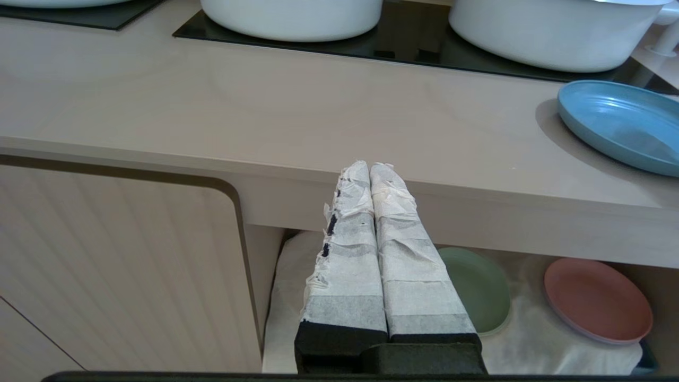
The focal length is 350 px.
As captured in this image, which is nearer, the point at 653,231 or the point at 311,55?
the point at 653,231

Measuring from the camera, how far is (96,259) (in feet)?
1.418

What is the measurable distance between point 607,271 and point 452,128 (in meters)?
0.637

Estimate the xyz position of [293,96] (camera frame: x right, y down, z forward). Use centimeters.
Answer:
(-5.9, -11.8, 41.7)

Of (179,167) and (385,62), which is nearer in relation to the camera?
(179,167)

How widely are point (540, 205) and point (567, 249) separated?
102 mm

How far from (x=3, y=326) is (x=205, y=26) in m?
0.614

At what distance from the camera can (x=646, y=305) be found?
70.8 centimetres

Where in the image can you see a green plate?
[477, 297]

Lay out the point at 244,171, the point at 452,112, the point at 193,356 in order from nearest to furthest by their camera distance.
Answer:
the point at 244,171 → the point at 452,112 → the point at 193,356

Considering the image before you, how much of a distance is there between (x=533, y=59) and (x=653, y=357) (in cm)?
66.4

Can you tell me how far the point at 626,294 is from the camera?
73.9 cm

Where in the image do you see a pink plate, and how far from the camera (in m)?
[597, 299], 0.738 m

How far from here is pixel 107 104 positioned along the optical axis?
0.365 m

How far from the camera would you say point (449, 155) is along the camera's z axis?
365mm

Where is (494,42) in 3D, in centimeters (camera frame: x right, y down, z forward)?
(24.5, -24.8, 56.2)

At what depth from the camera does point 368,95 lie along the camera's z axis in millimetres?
440

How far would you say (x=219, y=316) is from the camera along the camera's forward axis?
0.519 meters

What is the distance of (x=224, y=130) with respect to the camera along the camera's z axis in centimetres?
35.3
